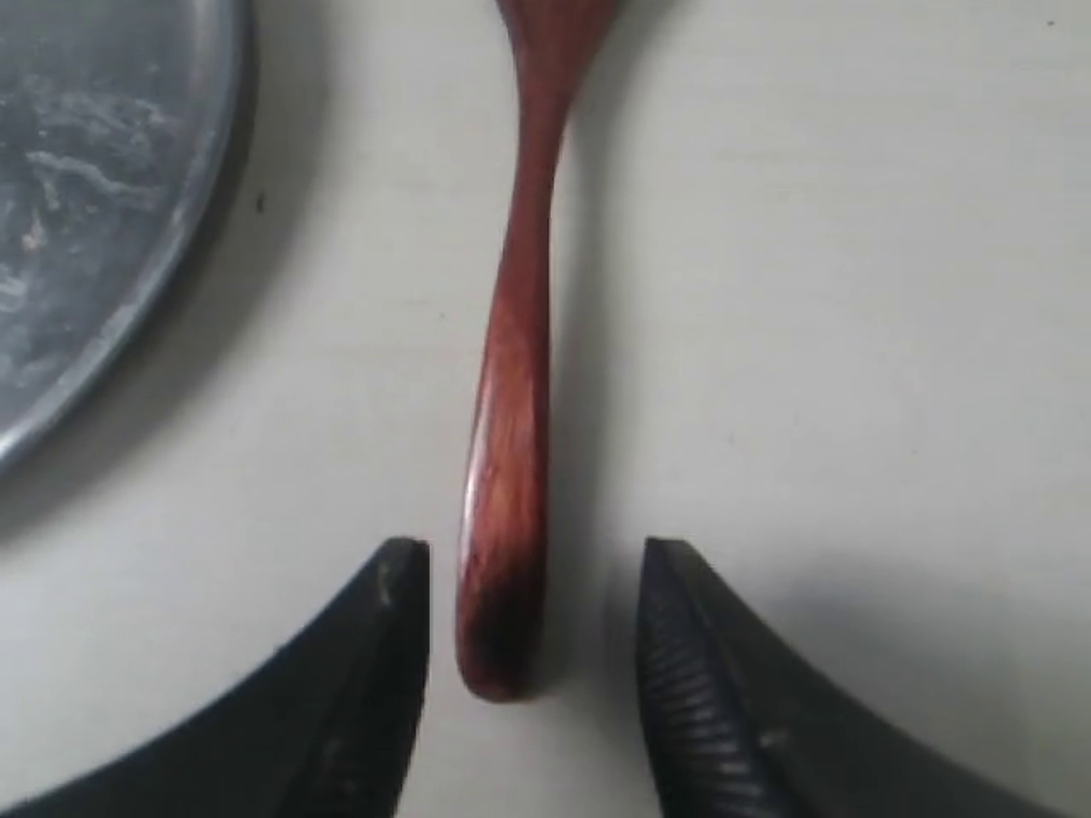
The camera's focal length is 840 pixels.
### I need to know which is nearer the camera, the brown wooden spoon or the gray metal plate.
Pretty sure it's the brown wooden spoon.

